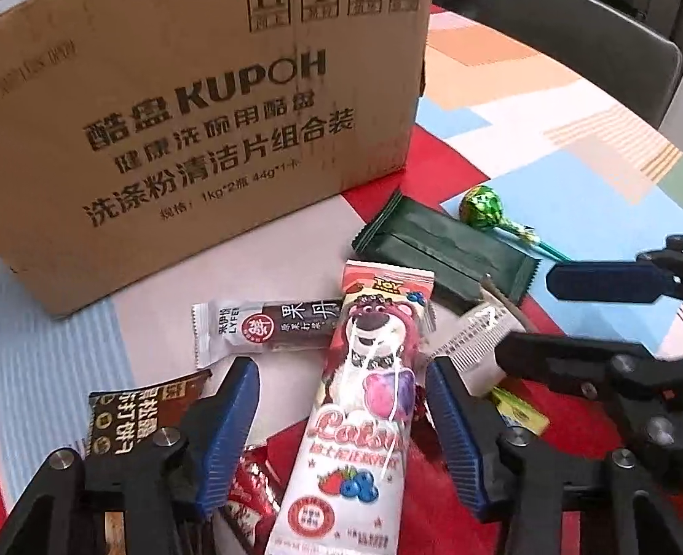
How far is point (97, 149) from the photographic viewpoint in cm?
11.8

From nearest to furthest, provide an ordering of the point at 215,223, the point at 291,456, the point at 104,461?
the point at 104,461 → the point at 291,456 → the point at 215,223

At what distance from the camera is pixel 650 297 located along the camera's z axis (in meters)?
0.12

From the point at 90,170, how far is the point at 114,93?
0.03 metres

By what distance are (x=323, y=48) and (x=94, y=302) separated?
174 millimetres

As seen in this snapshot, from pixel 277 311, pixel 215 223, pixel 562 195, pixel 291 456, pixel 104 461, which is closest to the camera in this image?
pixel 104 461

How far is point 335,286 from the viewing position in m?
0.19

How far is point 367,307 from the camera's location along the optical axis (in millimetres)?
148

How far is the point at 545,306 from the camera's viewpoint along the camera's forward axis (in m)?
0.18

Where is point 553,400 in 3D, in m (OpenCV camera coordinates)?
(0.099, 0.058, 0.150)

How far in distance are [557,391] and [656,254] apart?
81 millimetres

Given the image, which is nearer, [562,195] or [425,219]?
[425,219]

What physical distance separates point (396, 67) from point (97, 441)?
21.3cm

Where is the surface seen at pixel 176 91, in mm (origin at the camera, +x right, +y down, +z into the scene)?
(-62, -69, 120)

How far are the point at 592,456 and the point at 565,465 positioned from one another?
0.10 metres

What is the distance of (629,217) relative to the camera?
0.730 feet

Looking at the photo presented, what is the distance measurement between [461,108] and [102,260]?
0.29 meters

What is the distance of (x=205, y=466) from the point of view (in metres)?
0.07

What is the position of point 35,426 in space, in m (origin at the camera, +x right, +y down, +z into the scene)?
(-0.155, 0.077, 0.134)

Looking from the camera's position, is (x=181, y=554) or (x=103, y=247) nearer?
(x=181, y=554)

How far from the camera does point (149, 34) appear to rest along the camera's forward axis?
9.7 cm

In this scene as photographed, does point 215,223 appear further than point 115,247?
Yes

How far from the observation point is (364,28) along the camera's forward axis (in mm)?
139
